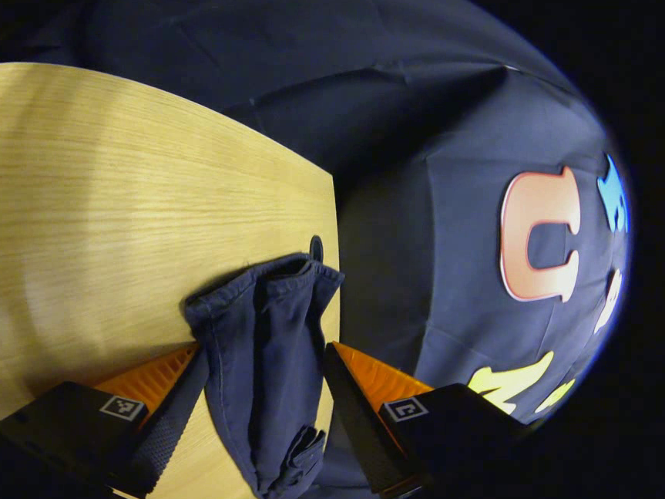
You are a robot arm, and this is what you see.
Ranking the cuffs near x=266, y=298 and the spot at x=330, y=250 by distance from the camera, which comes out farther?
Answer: I think the spot at x=330, y=250.
